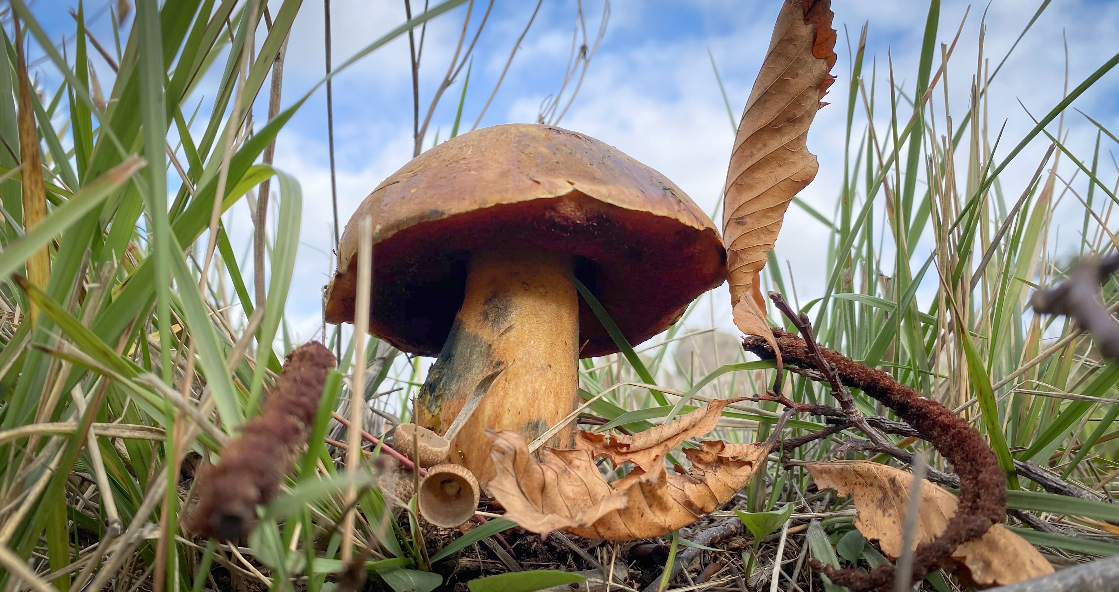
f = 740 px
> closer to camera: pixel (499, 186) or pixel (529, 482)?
pixel (529, 482)
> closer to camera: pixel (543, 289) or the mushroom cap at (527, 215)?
the mushroom cap at (527, 215)
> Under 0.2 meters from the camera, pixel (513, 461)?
yes
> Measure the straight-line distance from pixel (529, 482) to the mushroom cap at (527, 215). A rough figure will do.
about 0.07 meters
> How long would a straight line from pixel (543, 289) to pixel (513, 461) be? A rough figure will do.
about 0.08 meters
